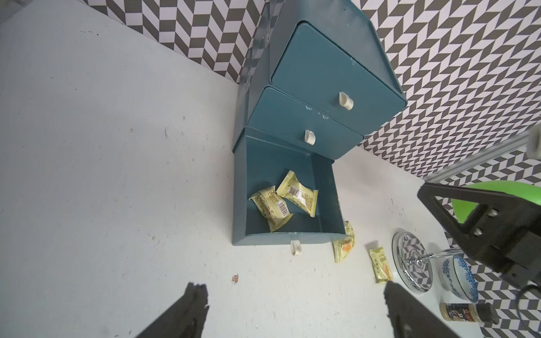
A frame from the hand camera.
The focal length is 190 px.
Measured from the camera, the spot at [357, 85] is 242 mm away.
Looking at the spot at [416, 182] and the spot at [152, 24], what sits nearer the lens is the spot at [152, 24].
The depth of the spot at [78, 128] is 249 mm.
